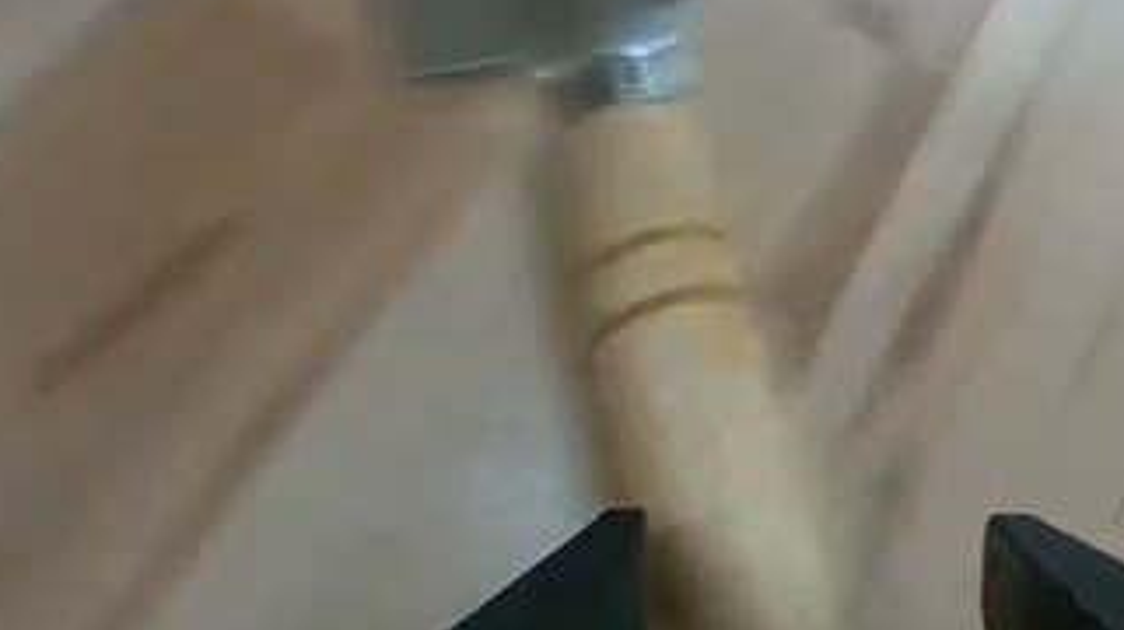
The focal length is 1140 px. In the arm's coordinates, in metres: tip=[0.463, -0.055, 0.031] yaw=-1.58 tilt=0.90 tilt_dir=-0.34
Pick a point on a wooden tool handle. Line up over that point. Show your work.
Wooden tool handle: at (698, 442)
Going straight down, the gripper lands at: (772, 607)
Error right in the image ≈ -0.009 m
Error up in the image ≈ 0.017 m
Image right, in the arm's axes = (cos(yaw), sin(yaw)) = (cos(-1.58), sin(-1.58)) = (-0.009, -1.000)
Image up, in the arm's axes = (-sin(yaw), cos(yaw)) = (1.000, -0.009)
Move = error right × image right + error up × image up = -0.009 × (-0.009, -1.000) + 0.017 × (1.000, -0.009) = (0.017, 0.009) m
New position = tip + move = (0.463, -0.055) + (0.017, 0.009) = (0.480, -0.046) m
Distance to move = √(0.017² + 0.009²) = 0.019 m
Lined up to begin with (within 0.02 m)? 0.019 < 0.02, so yes
